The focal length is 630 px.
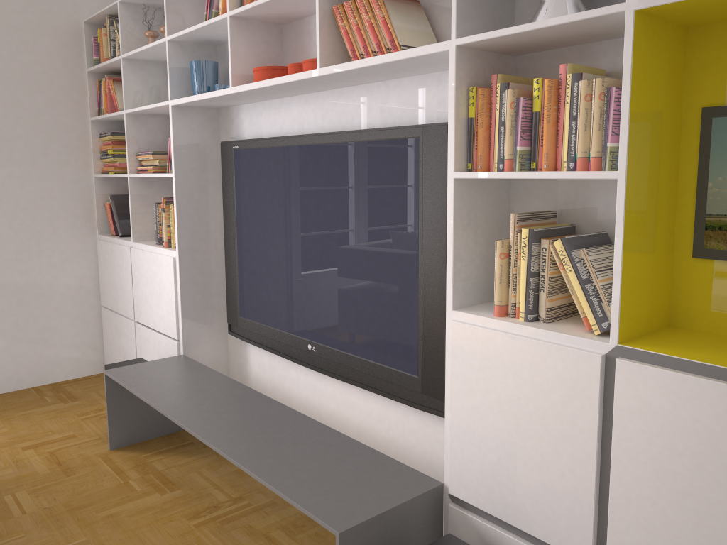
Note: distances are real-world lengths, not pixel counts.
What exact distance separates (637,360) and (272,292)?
197 cm

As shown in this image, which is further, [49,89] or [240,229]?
[49,89]

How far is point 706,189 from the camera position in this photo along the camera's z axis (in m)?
1.62

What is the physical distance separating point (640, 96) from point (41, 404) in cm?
391

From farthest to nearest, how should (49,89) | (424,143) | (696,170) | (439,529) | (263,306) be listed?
1. (49,89)
2. (263,306)
3. (424,143)
4. (439,529)
5. (696,170)

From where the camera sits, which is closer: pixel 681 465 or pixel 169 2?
pixel 681 465

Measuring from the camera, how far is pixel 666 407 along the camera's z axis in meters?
1.46

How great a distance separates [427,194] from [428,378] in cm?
69

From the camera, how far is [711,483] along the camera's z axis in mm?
1395

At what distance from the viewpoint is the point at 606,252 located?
1.73 metres

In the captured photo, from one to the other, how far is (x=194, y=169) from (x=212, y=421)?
1497 mm

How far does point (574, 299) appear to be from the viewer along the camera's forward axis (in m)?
1.69

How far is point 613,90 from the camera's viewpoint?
5.00ft

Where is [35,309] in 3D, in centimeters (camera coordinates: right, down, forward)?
(-223, 34, 427)

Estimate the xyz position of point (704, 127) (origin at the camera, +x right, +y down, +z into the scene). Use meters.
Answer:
(0.87, -0.34, 1.61)

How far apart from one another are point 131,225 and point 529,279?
9.60 feet

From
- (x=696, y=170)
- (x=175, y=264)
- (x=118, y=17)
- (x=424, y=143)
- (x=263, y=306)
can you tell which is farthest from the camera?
(x=118, y=17)

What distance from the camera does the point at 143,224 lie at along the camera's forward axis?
4.01 meters

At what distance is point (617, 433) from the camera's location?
1555 millimetres

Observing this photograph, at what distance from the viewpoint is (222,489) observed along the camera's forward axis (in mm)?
2904

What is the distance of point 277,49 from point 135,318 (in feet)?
6.61

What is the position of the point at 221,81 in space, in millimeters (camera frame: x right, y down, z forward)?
(-790, -985, 3494)

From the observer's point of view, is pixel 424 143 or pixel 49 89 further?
pixel 49 89
